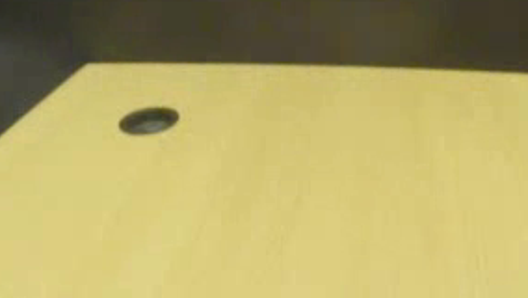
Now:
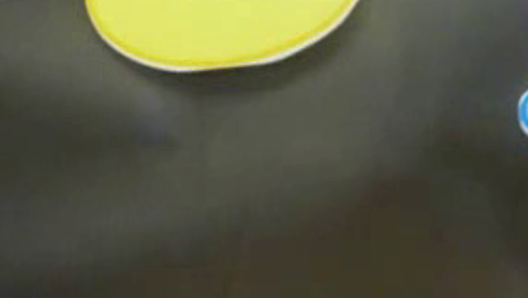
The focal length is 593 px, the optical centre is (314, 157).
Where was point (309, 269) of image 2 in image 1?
out of view
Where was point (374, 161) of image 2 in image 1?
out of view
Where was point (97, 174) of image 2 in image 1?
out of view
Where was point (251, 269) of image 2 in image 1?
out of view
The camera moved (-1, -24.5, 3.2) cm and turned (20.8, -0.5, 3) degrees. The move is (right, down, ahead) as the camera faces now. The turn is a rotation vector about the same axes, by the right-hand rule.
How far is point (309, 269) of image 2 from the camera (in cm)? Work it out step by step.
In image 1: out of view, so can't triangulate
Estimated depth ≈ 59.8 cm
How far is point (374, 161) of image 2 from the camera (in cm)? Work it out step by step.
In image 1: out of view, so can't triangulate
Estimated depth ≈ 57.1 cm
